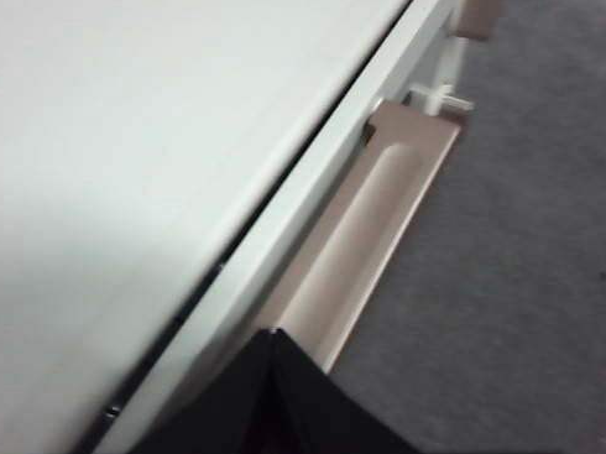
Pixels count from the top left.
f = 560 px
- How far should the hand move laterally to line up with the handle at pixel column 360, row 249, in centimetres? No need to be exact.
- 2cm to the right, more or less.
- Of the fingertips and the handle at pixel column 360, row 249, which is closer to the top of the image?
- The handle at pixel column 360, row 249 is closer to the top edge than the fingertips.
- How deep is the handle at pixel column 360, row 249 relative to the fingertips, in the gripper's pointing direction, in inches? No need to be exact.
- Around 1in to go.
